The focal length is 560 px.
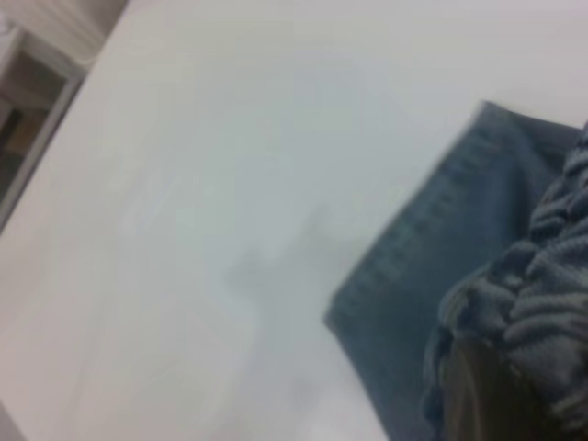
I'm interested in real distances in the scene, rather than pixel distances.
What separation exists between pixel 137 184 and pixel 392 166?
11.56 inches

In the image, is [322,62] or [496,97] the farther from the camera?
[322,62]

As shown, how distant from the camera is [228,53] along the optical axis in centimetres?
56.5

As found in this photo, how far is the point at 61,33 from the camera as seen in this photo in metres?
0.769

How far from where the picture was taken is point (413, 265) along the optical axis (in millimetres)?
355

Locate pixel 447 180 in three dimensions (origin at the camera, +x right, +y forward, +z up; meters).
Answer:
(0.102, 0.362, 0.029)

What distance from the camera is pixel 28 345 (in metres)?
0.591

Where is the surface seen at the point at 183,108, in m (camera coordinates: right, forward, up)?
(-0.109, 0.577, 0.120)

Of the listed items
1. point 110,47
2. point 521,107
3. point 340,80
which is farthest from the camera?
point 110,47

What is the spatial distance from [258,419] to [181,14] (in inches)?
18.53

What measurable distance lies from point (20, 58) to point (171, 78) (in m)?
1.032

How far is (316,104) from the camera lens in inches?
18.22

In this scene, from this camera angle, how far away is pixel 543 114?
34.1 cm

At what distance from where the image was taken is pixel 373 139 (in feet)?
1.357

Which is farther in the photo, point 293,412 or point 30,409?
point 30,409

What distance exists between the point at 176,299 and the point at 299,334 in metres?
0.136

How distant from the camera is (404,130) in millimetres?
400
